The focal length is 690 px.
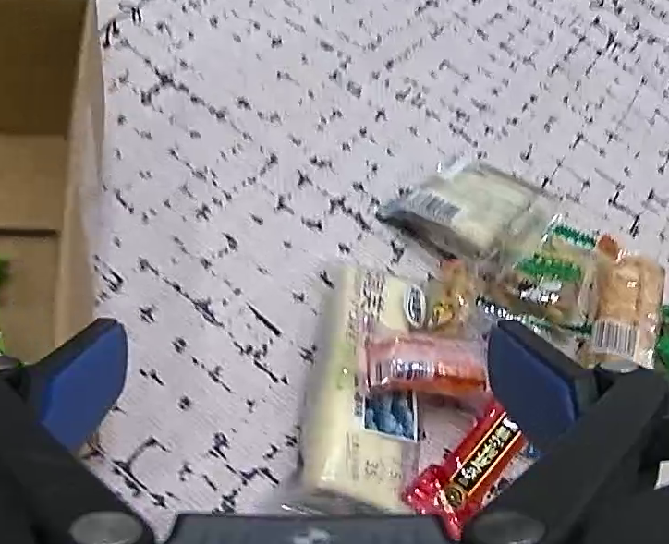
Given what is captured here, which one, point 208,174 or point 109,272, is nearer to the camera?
point 109,272

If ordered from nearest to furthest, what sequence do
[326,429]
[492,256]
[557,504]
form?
[557,504], [326,429], [492,256]

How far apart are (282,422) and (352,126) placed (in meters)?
0.195

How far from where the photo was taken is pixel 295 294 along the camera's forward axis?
1.100 ft

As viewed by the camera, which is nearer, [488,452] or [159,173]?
[488,452]

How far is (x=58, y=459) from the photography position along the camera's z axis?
0.074m

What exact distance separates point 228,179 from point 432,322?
0.446 ft

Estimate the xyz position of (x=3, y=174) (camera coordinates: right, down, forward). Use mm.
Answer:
(-172, -47, 326)

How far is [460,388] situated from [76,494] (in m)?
0.232

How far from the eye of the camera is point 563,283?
34.3 centimetres

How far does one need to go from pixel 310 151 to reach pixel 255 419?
0.164m

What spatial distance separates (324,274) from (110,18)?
22.3 cm

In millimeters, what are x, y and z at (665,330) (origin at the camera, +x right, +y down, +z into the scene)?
(176, 36, 338)

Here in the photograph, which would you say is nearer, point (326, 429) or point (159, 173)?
point (326, 429)

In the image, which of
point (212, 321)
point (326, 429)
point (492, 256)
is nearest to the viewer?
point (326, 429)

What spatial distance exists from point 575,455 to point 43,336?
0.854ft

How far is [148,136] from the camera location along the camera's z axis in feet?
1.214

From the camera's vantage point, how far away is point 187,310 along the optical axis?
314 millimetres

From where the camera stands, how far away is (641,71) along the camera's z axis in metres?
0.516

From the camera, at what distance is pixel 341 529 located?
6.5cm

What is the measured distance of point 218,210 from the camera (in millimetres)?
351

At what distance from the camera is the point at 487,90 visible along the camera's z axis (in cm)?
45.5

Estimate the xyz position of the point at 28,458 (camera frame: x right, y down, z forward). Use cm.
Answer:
(-3.5, 2.3, 7.3)
